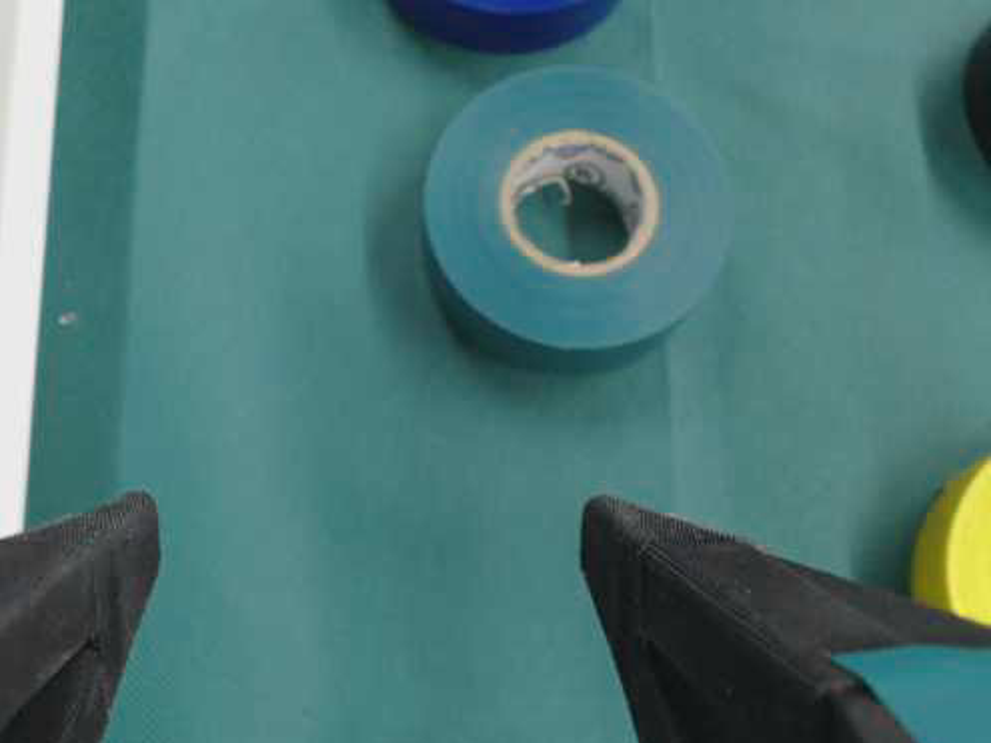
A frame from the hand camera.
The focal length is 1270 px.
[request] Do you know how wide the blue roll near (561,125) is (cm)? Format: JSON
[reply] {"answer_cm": 7}
